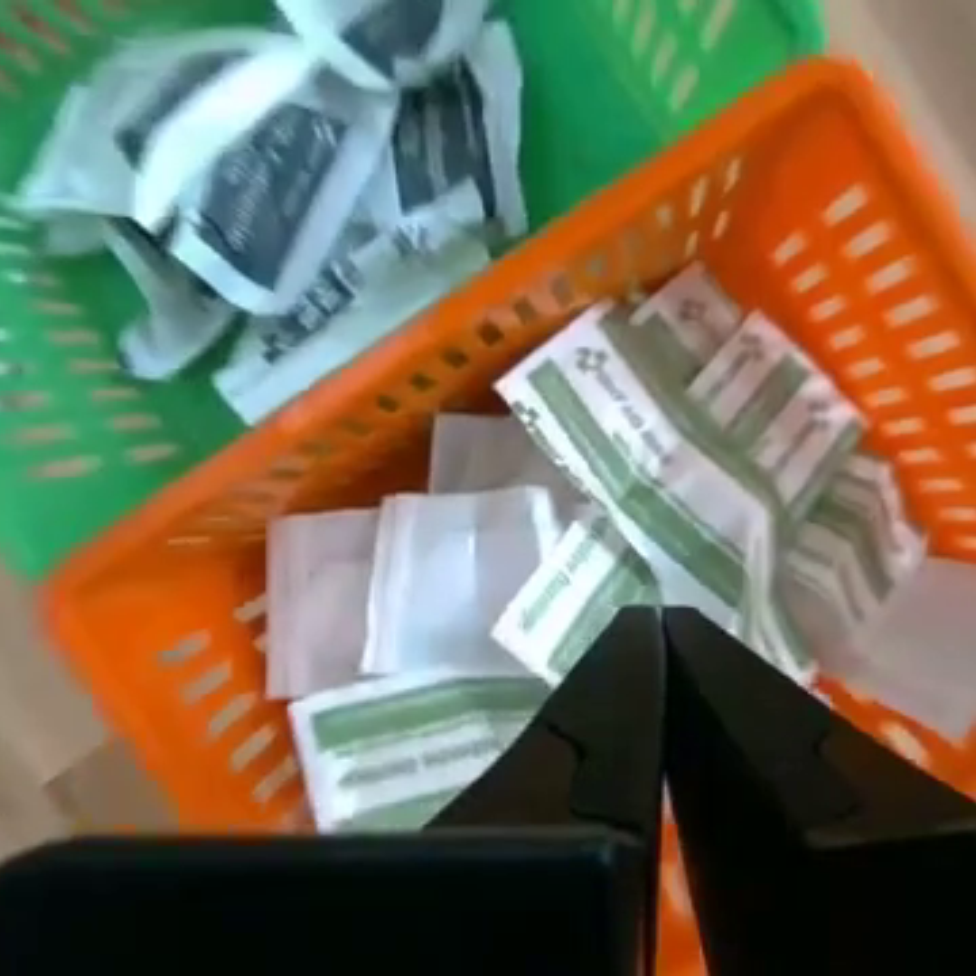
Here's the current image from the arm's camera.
If you stood in front of the camera looking at it, would the orange basket located at (795, 199) be on your right?
(a) no
(b) yes
-> (a) no
Looking at this photo directly, which side of the picture is the white packet located at (318, 543) on, right or left?
(a) left
(b) right
-> (a) left
